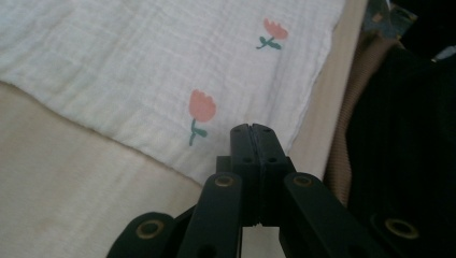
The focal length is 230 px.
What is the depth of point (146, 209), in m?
0.100
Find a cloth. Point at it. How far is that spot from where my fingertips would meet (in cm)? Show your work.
Where the fingertips would meet: pixel (248, 144), depth ≈ 11.4 cm
Cloth: pixel (161, 71), depth ≈ 12.4 cm
Forward = object depth - fingertip depth = 12.4 - 11.4 = 1.0 cm
Right of the fingertips ≈ -4.5 cm
Down from the fingertips ≈ -3.8 cm
Total distance = √(forward² + right² + down²) = √(1.0² + (-4.5)² + (-3.8)²) = 6.0 cm
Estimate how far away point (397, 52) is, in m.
0.268
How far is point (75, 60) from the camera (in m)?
0.114
